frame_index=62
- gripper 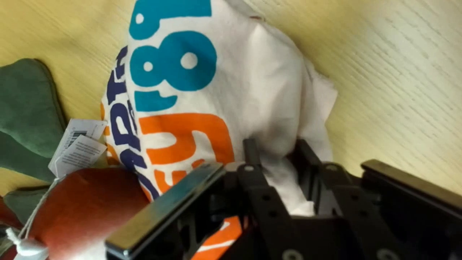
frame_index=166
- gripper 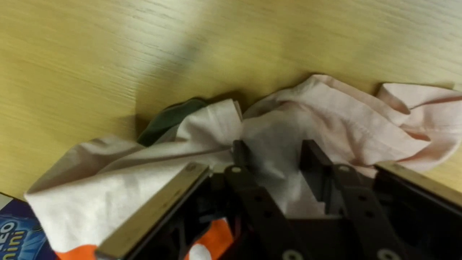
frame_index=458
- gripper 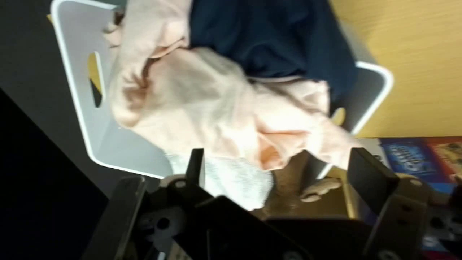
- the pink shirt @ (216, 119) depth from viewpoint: 28.2 centimeters.
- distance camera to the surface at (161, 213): 11.2 centimeters.
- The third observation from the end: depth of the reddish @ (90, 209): 17.2 centimeters.
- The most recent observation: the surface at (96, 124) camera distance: 45.8 centimeters.
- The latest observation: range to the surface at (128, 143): 51.4 centimeters.
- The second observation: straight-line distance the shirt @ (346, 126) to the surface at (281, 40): 7.4 centimeters.
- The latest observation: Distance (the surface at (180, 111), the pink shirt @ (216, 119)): 3.9 centimeters.
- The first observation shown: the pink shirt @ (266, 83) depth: 15.3 centimeters.
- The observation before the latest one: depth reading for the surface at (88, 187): 15.7 centimeters.
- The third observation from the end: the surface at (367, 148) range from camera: 20.1 centimeters.
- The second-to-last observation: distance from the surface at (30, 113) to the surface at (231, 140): 19.4 centimeters.
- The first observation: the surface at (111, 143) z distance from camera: 21.3 centimeters.
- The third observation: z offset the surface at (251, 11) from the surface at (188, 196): 15.1 centimeters.
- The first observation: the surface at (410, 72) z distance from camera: 17.9 centimeters.
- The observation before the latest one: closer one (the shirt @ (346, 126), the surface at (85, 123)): The shirt @ (346, 126).
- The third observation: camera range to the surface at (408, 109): 49.1 centimeters.
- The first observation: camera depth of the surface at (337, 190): 10.2 centimeters.
